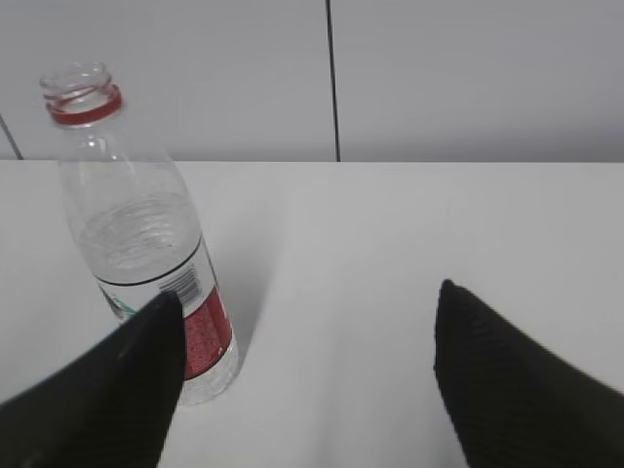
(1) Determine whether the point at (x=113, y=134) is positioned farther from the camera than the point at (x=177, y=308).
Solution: Yep.
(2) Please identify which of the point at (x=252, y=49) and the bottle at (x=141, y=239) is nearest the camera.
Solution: The bottle at (x=141, y=239).
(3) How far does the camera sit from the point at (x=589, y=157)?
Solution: About 54.0 centimetres.
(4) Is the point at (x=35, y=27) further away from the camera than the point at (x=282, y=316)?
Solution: Yep.
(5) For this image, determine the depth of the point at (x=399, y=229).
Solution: About 45.1 centimetres.
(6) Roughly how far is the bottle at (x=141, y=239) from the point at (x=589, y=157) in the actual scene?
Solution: About 50.1 centimetres.
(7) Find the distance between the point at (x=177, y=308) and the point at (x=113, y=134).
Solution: About 13.6 centimetres.
